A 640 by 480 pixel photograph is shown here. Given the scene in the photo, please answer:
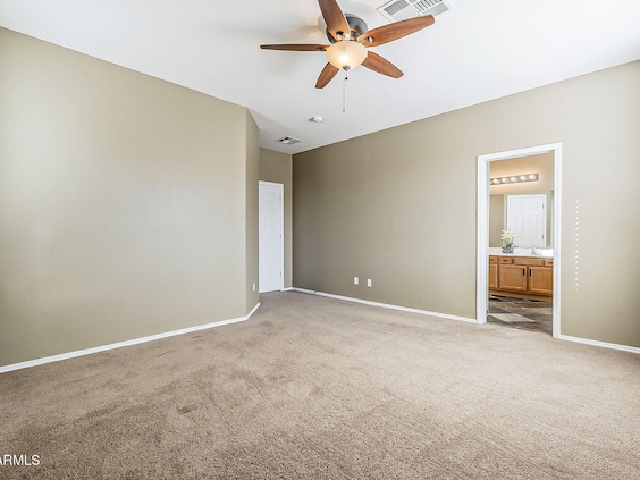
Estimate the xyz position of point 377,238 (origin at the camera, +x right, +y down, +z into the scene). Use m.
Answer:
(0.96, -0.02, 5.32)

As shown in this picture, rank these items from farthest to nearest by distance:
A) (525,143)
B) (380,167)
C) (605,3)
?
(380,167)
(525,143)
(605,3)

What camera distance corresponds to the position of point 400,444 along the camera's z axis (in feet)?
5.68

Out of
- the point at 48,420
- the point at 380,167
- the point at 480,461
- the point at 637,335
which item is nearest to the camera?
the point at 480,461

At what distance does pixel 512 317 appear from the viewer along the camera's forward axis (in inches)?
179

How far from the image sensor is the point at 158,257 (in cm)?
357

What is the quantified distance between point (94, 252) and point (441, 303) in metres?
4.24

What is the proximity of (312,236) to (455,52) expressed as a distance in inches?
161

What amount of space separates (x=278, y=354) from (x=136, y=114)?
2.92 meters

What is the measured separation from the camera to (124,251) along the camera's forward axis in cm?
331

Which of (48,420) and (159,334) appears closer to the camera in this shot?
(48,420)

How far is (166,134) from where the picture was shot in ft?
11.9

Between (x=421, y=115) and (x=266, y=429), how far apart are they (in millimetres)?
4307

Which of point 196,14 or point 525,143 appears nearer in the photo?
point 196,14

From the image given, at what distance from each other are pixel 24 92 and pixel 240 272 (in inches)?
108

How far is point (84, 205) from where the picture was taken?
10.1 feet

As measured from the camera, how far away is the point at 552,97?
11.7ft

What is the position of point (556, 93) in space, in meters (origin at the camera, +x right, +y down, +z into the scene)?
(2.63, -1.62, 3.53)

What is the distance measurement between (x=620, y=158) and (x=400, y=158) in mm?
2549

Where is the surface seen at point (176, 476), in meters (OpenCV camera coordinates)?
(-0.67, 1.11, 1.50)

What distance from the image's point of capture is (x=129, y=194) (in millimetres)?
3354

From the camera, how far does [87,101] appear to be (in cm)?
309

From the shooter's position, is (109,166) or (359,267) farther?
(359,267)
